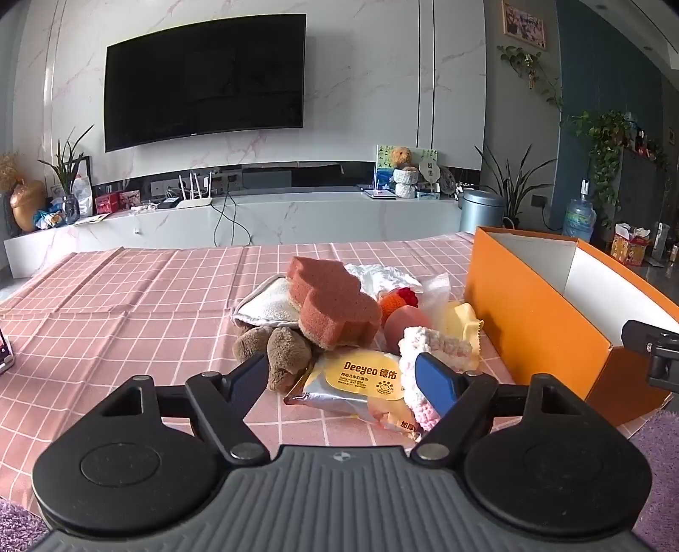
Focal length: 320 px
measured distance the spot at 164,74 to the spot at 535,74 (m) = 2.48
range delta the spot at 535,74 minus the spot at 445,263 (m) = 1.03
3D dist the spot at 205,208 to the spot at 289,119 (m) = 0.65
camera-to-spot at 164,74 distance (m) = 1.27
